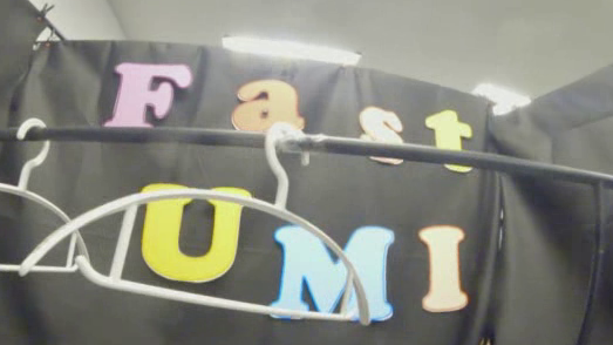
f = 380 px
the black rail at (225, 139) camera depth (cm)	37.8
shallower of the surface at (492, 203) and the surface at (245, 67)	surface at (492, 203)
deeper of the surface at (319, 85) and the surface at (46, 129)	surface at (319, 85)
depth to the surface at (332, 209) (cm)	116.4
